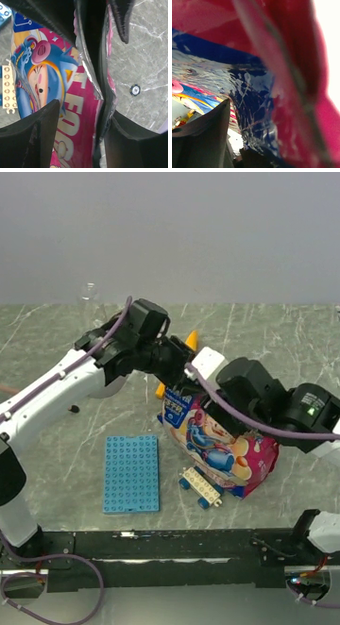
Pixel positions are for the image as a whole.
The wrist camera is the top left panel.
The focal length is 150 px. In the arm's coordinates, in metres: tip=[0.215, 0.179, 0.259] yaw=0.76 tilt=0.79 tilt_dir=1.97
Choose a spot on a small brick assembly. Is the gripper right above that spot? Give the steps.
Small brick assembly: at (7, 87)
Going straight down, the gripper lands at: (79, 102)
Error right in the image ≈ -0.095 m
Error up in the image ≈ -0.017 m (measured in the arm's xy plane; from this camera angle, the point appears above the landing spot)
Image right, in the arm's axes = (cos(yaw), sin(yaw)) = (cos(0.76), sin(0.76)) = (0.725, 0.689)
Image up, in the arm's axes = (-sin(yaw), cos(yaw)) = (-0.689, 0.725)
Move = error right · image right + error up · image up = -0.095 · (0.725, 0.689) + (-0.017) · (-0.689, 0.725) = (-0.057, -0.078) m
Goal = tip + move = (0.215, 0.179) + (-0.057, -0.078) = (0.158, 0.101) m
Distance to move = √((-0.057)² + (-0.078)²) = 0.097 m
Lined up (within 0.02 m)? 0.097 ≥ 0.02, so no
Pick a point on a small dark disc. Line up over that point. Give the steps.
Small dark disc: at (134, 90)
Going straight down, the gripper lands at: (79, 102)
Error right in the image ≈ 0.266 m
Error up in the image ≈ -0.049 m (measured in the arm's xy plane; from this camera angle, the point appears above the landing spot)
Image right, in the arm's axes = (cos(yaw), sin(yaw)) = (cos(0.76), sin(0.76)) = (0.725, 0.689)
Image up, in the arm's axes = (-sin(yaw), cos(yaw)) = (-0.689, 0.725)
Move = error right · image right + error up · image up = 0.266 · (0.725, 0.689) + (-0.049) · (-0.689, 0.725) = (0.227, 0.148) m
Goal = tip + move = (0.215, 0.179) + (0.227, 0.148) = (0.442, 0.327) m
Distance to move = √(0.227² + 0.148²) = 0.271 m
Lined up already (within 0.02 m)? 0.271 ≥ 0.02, so no
